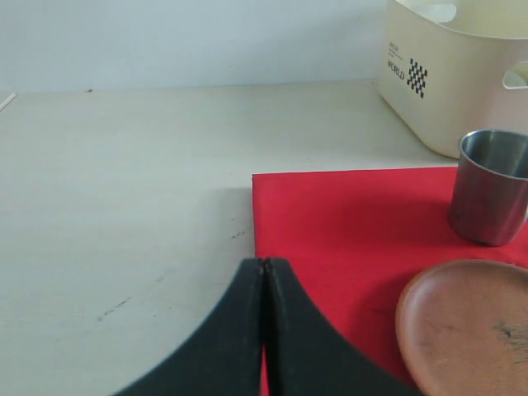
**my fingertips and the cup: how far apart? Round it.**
approximately 10 in

